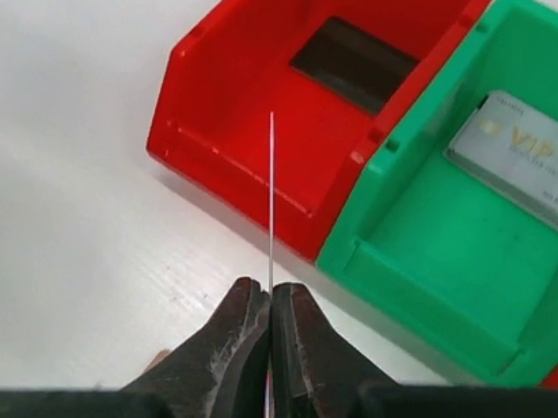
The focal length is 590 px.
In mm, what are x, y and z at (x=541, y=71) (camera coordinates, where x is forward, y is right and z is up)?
(334, 150, 79)

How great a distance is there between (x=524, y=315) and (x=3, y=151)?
33.2 cm

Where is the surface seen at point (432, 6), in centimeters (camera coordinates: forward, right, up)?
(35.1, 9.2, 12.1)

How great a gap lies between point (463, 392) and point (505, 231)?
0.331 meters

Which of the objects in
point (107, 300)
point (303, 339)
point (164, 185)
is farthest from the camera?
point (164, 185)

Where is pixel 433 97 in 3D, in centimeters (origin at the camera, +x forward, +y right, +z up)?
(29.2, 7.7, 5.6)

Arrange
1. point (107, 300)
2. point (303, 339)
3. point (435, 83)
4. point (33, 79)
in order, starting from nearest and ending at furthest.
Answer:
point (303, 339)
point (435, 83)
point (107, 300)
point (33, 79)

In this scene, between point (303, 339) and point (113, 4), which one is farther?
point (113, 4)

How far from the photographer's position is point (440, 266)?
13.13 inches

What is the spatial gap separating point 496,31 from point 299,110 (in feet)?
0.415

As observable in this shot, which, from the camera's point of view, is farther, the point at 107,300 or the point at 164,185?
the point at 164,185

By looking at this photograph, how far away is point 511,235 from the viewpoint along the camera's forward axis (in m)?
0.341

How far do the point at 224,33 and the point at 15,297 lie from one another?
192 millimetres

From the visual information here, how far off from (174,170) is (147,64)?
107 millimetres

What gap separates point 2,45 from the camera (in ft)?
1.357

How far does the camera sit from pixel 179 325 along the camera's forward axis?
0.326m

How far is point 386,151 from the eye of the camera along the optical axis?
11.01 inches

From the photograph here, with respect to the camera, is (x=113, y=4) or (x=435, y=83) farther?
(x=113, y=4)

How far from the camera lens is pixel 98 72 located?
1.317ft

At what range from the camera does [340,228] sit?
11.53 inches

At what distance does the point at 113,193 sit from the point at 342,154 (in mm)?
144

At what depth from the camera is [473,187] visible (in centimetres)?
35.4

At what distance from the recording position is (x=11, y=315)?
330 millimetres
